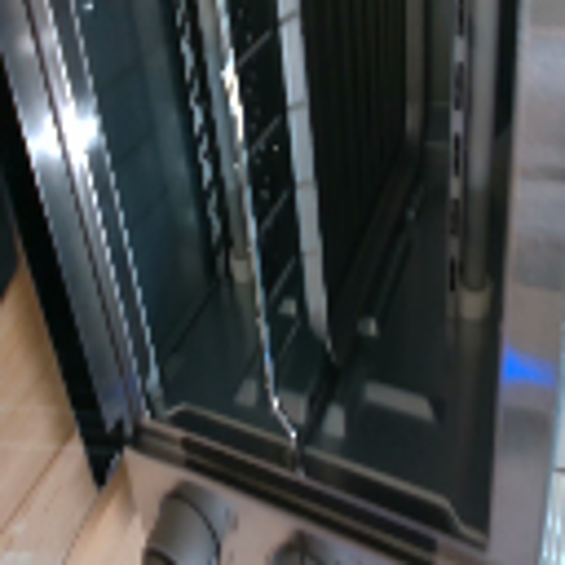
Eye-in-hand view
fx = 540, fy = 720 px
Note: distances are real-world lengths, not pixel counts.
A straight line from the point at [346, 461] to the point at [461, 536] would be 52 millimeters long.
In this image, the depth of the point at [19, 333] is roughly 241 millimeters.
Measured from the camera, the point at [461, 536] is 212 millimeters away.
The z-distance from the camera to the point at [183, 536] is 258 millimeters.
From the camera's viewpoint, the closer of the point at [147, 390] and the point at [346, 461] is the point at [346, 461].
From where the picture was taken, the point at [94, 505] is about 291 millimeters away.
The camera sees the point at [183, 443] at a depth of 267 millimeters.
